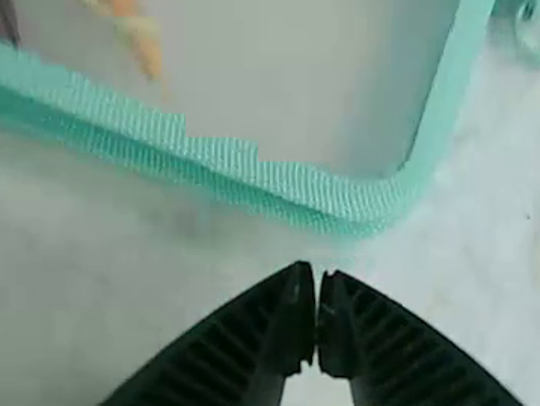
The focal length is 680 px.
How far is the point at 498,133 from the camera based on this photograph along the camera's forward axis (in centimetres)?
24.2

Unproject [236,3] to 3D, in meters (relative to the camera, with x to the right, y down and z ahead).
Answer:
(-0.011, -0.069, 0.242)

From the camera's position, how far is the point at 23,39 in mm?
227

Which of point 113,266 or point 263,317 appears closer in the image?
point 263,317

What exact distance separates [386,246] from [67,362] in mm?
99

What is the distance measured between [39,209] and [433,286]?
0.12 m

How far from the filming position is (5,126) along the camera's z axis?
0.22m

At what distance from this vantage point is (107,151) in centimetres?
21.7

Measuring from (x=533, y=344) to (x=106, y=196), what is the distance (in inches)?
5.54

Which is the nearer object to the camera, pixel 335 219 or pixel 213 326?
pixel 213 326

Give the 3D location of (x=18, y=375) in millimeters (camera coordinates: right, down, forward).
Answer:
(-65, 45, 190)

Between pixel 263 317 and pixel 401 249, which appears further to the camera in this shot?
pixel 401 249

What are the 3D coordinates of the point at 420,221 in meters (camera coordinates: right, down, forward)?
(0.050, 0.006, 0.222)

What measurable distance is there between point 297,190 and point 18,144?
0.08 metres

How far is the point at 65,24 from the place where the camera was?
0.753 ft

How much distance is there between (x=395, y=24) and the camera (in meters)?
0.25

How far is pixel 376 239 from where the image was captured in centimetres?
21.8

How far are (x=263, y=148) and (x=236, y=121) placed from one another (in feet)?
0.04

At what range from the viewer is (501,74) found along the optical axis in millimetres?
253

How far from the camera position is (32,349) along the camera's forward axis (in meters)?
0.19

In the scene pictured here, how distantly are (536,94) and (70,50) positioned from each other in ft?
0.54
